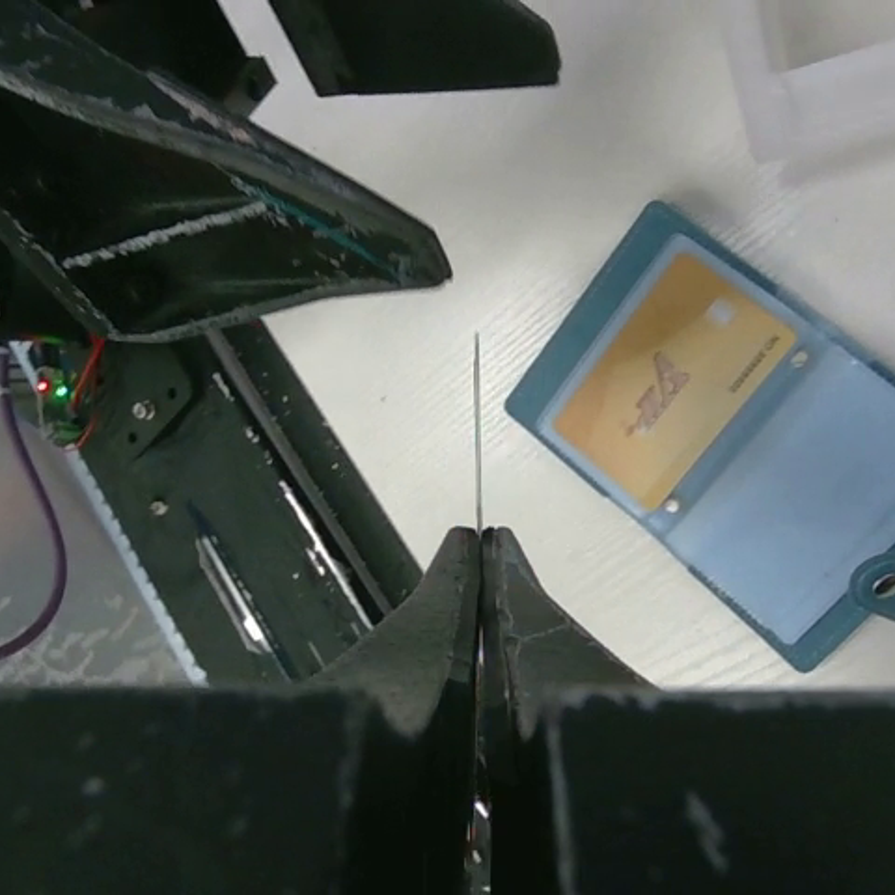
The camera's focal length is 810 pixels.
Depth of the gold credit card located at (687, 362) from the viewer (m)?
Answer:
0.302 m
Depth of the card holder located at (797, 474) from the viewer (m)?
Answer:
0.292 m
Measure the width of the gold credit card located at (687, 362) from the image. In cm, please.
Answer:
5.4 cm
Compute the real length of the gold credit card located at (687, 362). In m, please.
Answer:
0.086 m
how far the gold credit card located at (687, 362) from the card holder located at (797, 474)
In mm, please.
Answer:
57 mm
